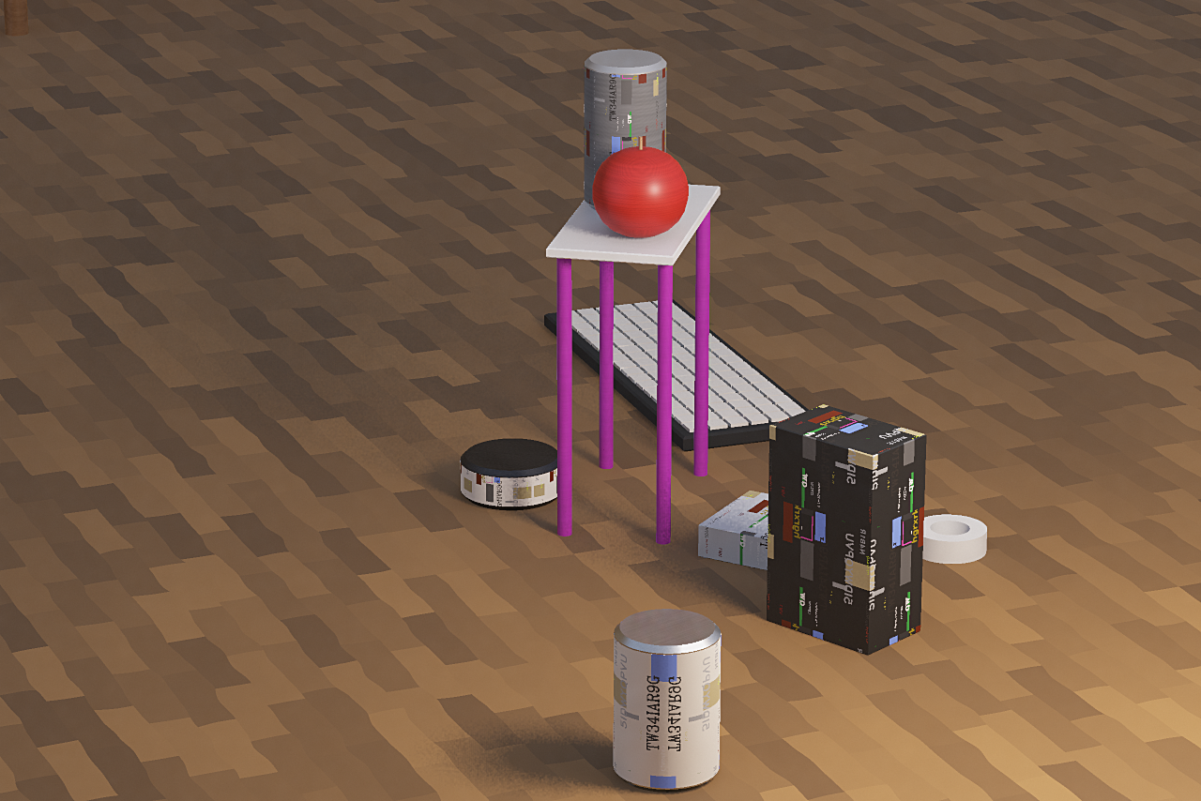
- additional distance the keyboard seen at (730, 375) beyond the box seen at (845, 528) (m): 0.57
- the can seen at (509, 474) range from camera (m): 3.24
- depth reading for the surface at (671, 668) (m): 2.71
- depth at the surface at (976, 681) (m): 2.92
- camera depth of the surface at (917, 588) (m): 2.99
